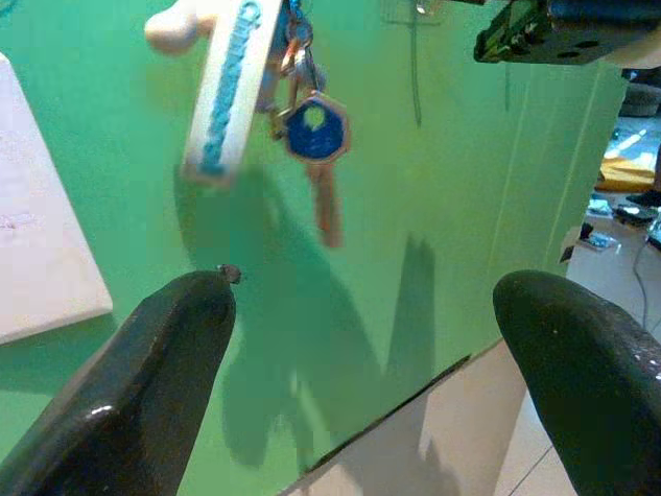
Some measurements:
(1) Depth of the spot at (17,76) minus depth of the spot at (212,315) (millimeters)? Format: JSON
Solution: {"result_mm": 22}
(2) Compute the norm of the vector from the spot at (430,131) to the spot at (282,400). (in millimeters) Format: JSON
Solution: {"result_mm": 163}
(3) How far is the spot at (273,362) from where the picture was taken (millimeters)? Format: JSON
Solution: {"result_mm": 211}
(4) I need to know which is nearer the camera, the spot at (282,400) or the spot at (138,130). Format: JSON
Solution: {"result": "spot at (138,130)"}
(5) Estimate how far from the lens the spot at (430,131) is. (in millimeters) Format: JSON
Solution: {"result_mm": 224}
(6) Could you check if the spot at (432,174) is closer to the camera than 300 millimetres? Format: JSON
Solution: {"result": true}
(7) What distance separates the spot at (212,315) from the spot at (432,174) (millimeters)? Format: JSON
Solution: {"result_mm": 183}
